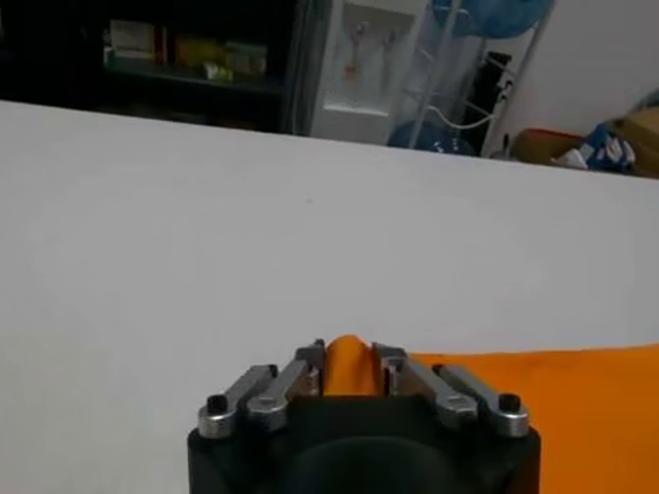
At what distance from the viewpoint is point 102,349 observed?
205mm

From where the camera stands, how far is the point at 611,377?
0.25 meters

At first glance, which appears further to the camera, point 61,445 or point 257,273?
point 257,273

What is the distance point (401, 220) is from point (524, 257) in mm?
98

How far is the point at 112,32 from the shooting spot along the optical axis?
143.3cm

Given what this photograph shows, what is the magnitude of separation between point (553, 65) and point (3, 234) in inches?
88.90

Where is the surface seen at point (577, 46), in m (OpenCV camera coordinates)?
(1.101, -0.888, 1.953)

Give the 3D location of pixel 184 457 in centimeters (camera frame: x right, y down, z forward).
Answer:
(-5.8, 8.5, 17.6)

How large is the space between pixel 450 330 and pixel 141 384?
0.17 metres

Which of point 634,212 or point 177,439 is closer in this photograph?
point 177,439

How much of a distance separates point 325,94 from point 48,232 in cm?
131.2

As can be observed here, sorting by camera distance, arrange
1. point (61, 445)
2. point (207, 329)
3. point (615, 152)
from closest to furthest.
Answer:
point (61, 445) → point (207, 329) → point (615, 152)

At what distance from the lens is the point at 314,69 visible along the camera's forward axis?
145.8 centimetres

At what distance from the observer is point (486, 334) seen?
266 mm

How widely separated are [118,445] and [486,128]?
1.79 metres

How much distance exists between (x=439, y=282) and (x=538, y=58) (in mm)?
2054

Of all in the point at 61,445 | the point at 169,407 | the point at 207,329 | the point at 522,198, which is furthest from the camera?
the point at 522,198

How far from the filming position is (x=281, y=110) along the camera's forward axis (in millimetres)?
1697

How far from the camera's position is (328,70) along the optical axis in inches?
55.70

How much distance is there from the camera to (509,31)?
1.40 metres

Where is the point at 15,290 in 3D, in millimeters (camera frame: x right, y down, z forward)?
(-160, 22, 221)

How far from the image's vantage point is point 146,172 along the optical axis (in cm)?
32.9
